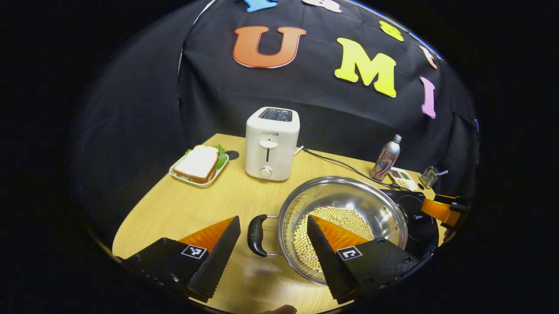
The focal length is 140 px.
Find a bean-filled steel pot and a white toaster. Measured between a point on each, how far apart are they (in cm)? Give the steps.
Bean-filled steel pot: pixel (342, 192), depth ≈ 27.1 cm
White toaster: pixel (272, 123), depth ≈ 27.9 cm
Gap across the image ≈ 22.2 cm
Depth gap = 27.9 - 27.1 = 0.8 cm
Straight-line distance = √(gap across the image² + depth gap²) = √(22.2² + 0.8²) = 22.2 cm
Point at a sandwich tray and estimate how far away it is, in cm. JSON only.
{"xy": [175, 175], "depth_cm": 27.7}
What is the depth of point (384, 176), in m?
0.375
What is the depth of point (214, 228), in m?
0.108
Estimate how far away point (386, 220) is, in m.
0.208
